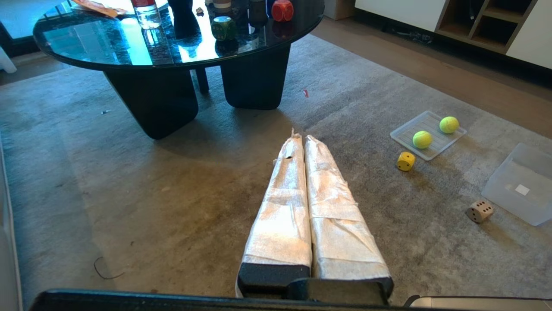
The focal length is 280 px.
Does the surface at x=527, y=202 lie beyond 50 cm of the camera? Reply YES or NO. YES
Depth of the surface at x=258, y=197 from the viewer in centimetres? 91.5
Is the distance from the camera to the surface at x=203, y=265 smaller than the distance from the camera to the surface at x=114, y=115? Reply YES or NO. YES
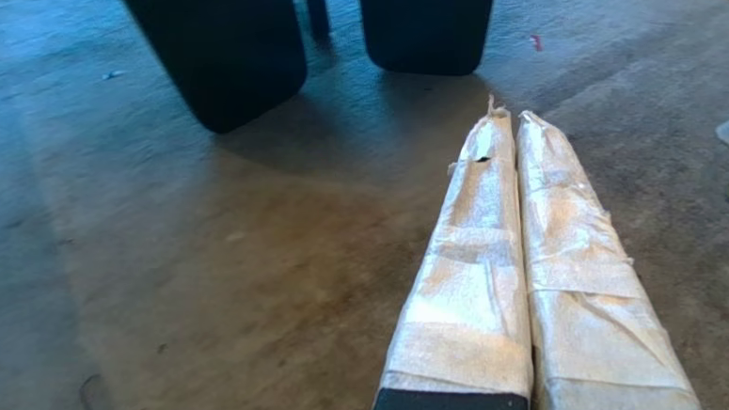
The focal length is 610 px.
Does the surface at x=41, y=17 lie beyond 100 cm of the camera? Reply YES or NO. YES
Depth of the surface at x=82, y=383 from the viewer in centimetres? 88.3
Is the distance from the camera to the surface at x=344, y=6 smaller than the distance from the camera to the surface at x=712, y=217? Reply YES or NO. NO
